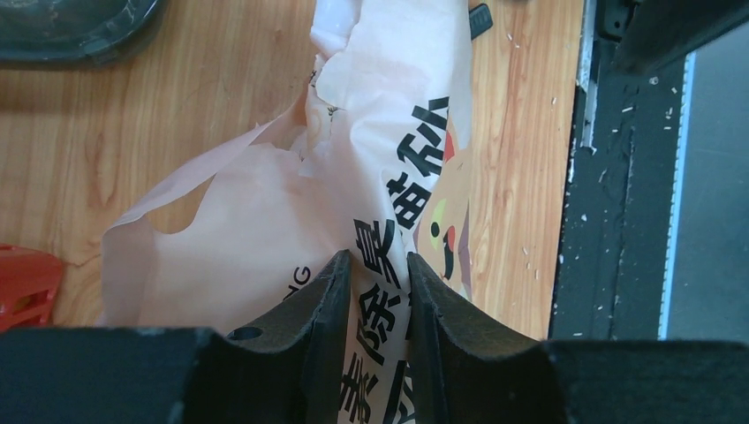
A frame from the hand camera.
In which direction and by how much should the end effector translate sideways to align with the bag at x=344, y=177? (Unit: cm)
left by 1.0
What is the forward (approach-axis) distance from the jaw tips to the bag? (Unit: cm) Number only.
0.7
